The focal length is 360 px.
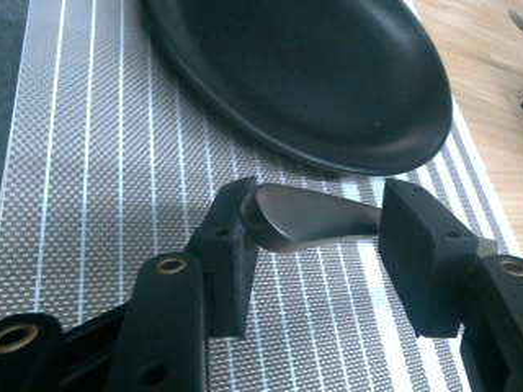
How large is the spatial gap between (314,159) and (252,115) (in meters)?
0.04

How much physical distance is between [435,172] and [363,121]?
0.07 metres

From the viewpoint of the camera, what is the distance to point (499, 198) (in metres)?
0.26

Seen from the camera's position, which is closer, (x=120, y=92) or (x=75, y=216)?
(x=75, y=216)

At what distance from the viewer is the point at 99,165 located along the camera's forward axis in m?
0.15

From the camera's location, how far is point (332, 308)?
165 millimetres

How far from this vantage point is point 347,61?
0.24m

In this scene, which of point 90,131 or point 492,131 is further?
point 492,131

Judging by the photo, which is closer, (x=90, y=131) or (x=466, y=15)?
(x=90, y=131)

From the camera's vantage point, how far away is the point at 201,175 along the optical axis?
0.17m

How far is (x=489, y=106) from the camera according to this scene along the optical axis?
32.2cm

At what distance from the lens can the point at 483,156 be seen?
0.28m

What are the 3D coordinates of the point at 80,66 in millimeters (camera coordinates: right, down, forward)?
(-82, -59, 167)

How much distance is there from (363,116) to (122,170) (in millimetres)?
145

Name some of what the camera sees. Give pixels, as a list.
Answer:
- knife [301,221]

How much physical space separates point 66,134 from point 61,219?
37 mm

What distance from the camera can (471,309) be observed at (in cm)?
7.1

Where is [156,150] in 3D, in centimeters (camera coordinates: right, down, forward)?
(-4.7, -2.0, 16.3)
